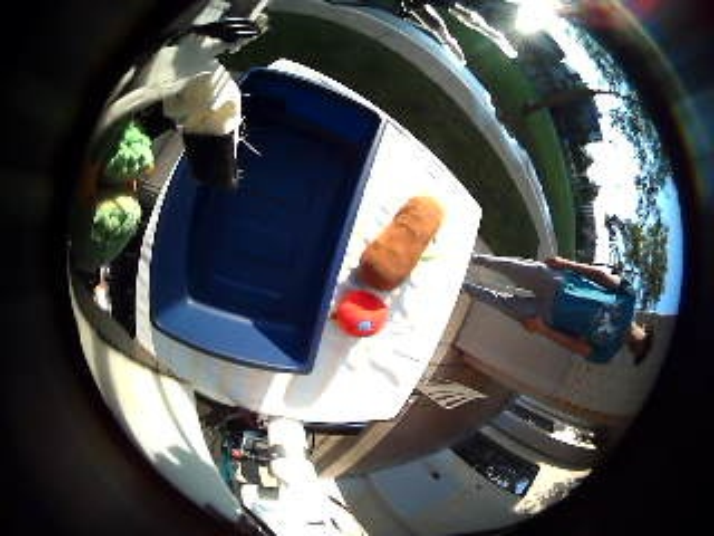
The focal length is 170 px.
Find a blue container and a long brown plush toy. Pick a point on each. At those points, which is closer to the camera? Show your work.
Blue container: pixel (246, 260), depth ≈ 22.5 cm
Long brown plush toy: pixel (391, 257), depth ≈ 25.4 cm
Comparison: 22.5 < 25.4
Closer: blue container
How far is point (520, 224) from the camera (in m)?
2.185
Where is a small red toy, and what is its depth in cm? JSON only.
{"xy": [360, 316], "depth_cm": 24.4}
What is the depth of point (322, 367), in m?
0.283
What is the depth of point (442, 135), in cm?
138.9
